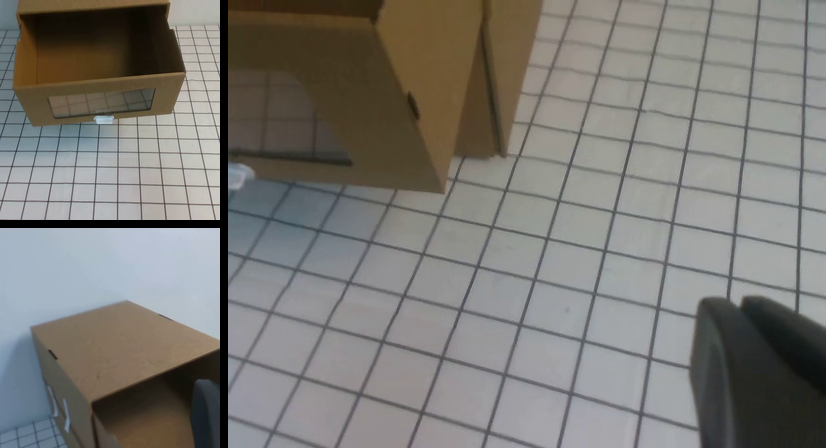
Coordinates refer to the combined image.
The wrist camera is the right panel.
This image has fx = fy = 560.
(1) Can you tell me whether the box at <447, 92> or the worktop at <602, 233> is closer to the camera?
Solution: I'd say the box.
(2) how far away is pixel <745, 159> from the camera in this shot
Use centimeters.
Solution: Its depth is about 48.5 centimeters.
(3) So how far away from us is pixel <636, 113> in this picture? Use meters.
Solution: 0.524 meters or so.
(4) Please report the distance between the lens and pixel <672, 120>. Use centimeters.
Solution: The depth is 51.6 centimeters.
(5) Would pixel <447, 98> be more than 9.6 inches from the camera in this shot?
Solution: Yes
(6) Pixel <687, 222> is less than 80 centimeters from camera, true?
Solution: Yes
